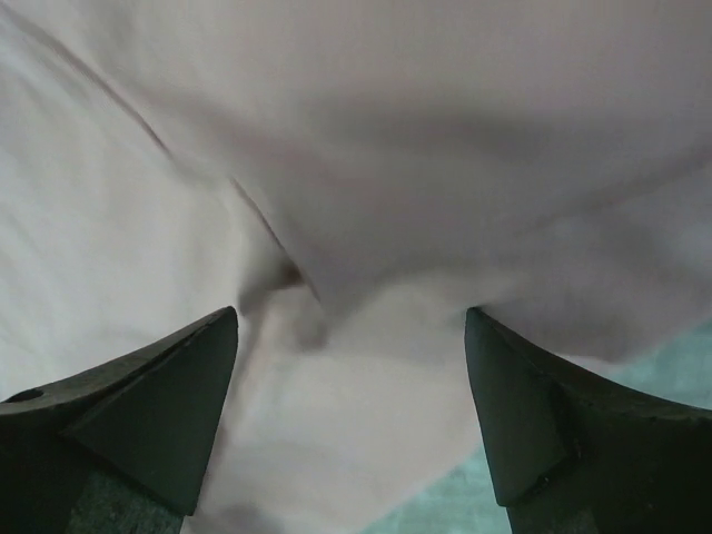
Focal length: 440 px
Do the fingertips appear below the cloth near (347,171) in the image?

Yes.

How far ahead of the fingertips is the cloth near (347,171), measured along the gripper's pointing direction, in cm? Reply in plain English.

Around 2.0 cm forward.

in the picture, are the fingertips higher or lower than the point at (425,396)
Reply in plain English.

In the picture, the fingertips appear higher than the point at (425,396).

